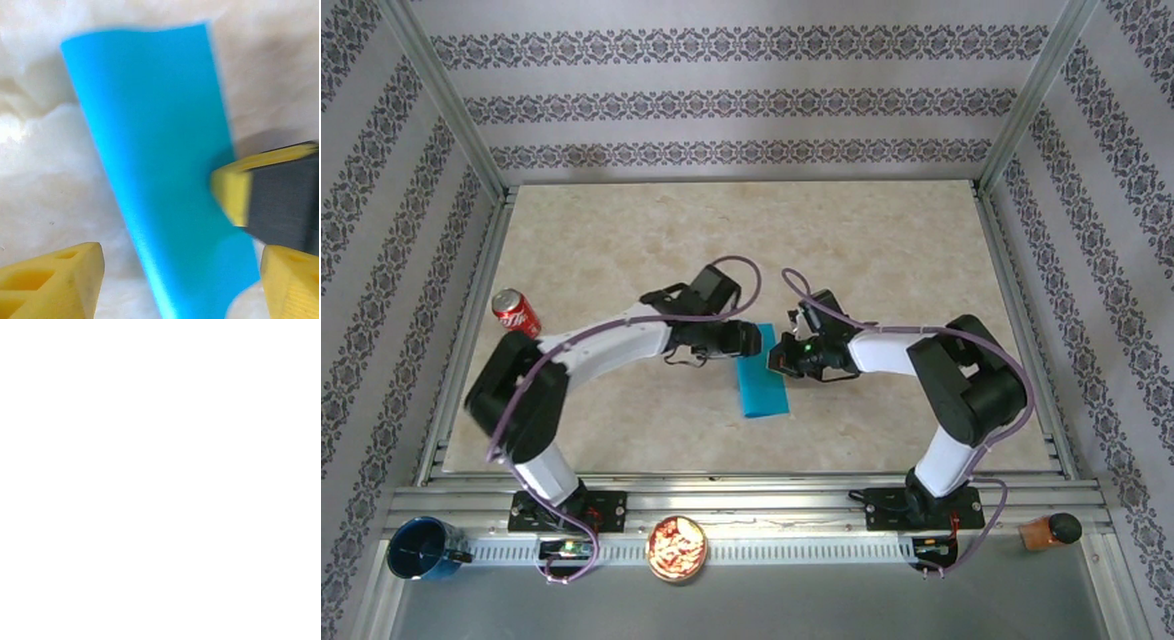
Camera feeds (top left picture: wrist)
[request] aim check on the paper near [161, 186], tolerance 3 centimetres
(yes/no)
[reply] Yes.
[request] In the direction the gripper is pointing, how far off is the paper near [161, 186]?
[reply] 6.5 centimetres.
